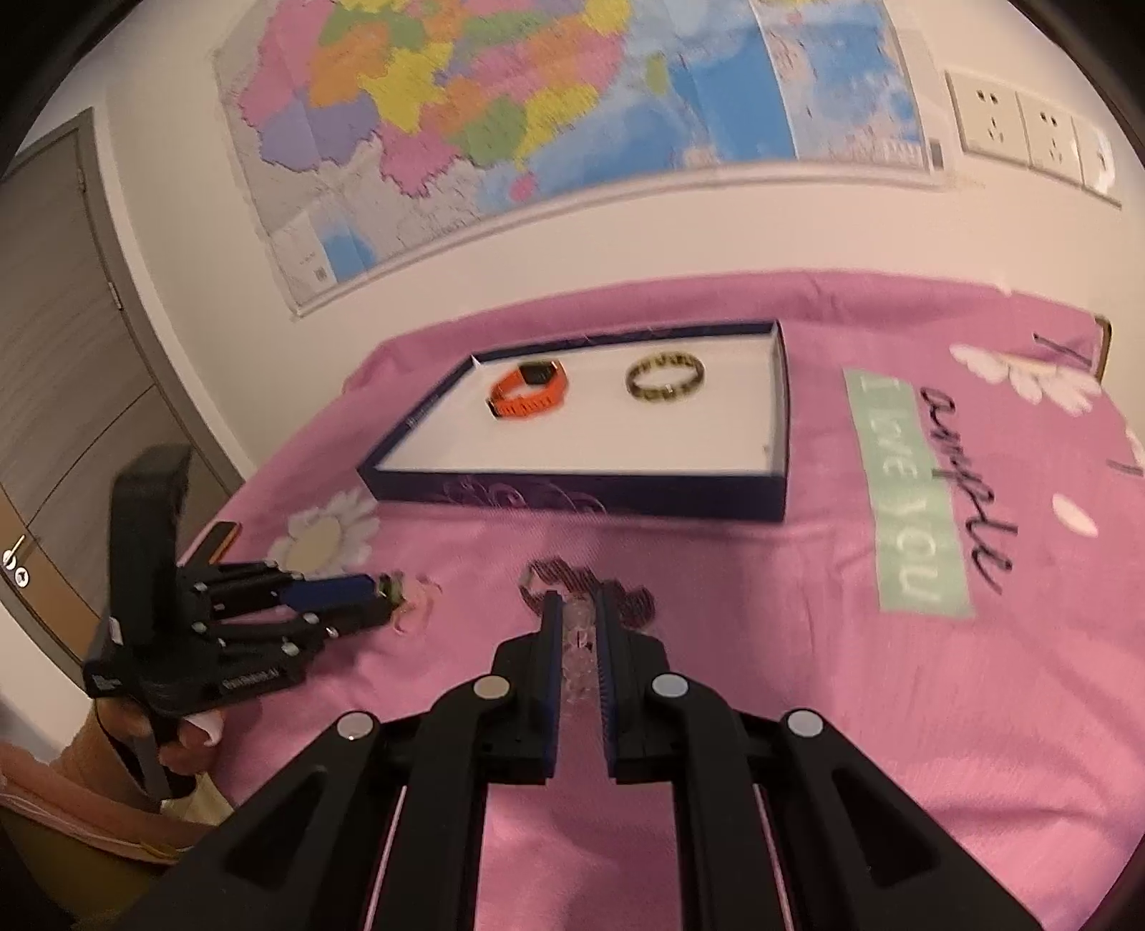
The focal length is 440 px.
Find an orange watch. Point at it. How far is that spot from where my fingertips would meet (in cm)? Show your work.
Where the fingertips would meet: pixel (579, 616), depth ≈ 12.9 cm
Orange watch: pixel (546, 376), depth ≈ 36.8 cm
Forward = object depth - fingertip depth = 36.8 - 12.9 = 23.9 cm
Right of the fingertips ≈ -2.6 cm
Down from the fingertips ≈ -13.9 cm
Distance = √(forward² + right² + down²) = √(23.9² + (-2.6)² + (-13.9)²) = 27.8 cm
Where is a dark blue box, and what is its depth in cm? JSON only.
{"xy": [610, 437], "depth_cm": 29.4}
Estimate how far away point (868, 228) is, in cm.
28.6
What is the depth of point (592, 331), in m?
0.449
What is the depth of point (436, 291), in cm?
51.4
